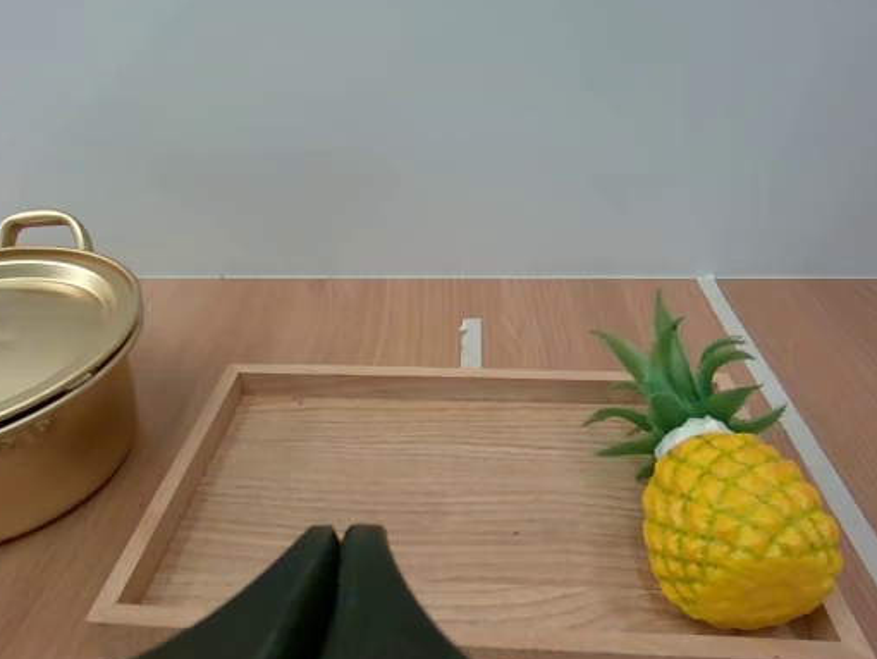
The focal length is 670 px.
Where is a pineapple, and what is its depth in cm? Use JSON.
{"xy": [742, 537], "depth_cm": 20.5}
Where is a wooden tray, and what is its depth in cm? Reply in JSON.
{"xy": [511, 525], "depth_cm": 27.9}
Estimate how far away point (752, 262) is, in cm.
46.3
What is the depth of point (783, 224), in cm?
44.4
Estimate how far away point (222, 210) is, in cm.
46.8
